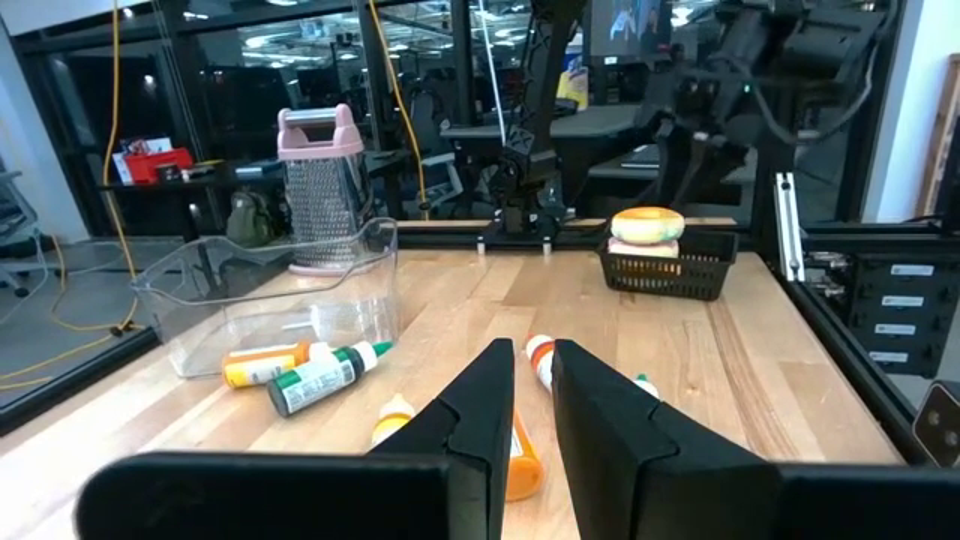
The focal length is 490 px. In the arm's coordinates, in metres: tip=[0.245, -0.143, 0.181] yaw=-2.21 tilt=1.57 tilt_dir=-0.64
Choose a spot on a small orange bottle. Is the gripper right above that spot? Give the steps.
Small orange bottle: at (525, 471)
Spot straight below the gripper: below the picture
Gap right in the picture ≈ 0.009 m
Gap up in the picture ≈ 0.151 m
Picture right, in the arm's axes = (cos(yaw), sin(yaw)) = (cos(-2.21), sin(-2.21)) = (-0.597, -0.803)
Picture up, in the arm's axes = (-sin(yaw), cos(yaw)) = (0.803, -0.597)
Move = gap right × picture right + gap up × picture up = 0.009 × (-0.597, -0.803) + 0.151 × (0.803, -0.597) = (0.116, -0.097) m
Goal = tip + move = (0.245, -0.143) + (0.116, -0.097) = (0.361, -0.240) m
Distance to move = √(0.116² + (-0.097)²) = 0.151 m
Lined up (within 0.02 m)? 0.151 ≥ 0.02, so no
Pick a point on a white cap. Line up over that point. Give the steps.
White cap: at (395, 407)
Spot straight below the gripper: below the picture
Gap right in the picture ≈ -0.086 m
Gap up in the picture ≈ 0.218 m
Picture right, in the arm's axes = (cos(yaw), sin(yaw)) = (cos(-2.21), sin(-2.21)) = (-0.597, -0.803)
Picture up, in the arm's axes = (-sin(yaw), cos(yaw)) = (0.803, -0.597)
Move = gap right × picture right + gap up × picture up = -0.086 × (-0.597, -0.803) + 0.218 × (0.803, -0.597) = (0.226, -0.061) m
Goal = tip + move = (0.245, -0.143) + (0.226, -0.061) = (0.471, -0.204) m
Distance to move = √(0.226² + (-0.061)²) = 0.234 m
Lined up to begin with (within 0.02 m)? 0.234 ≥ 0.02, so no
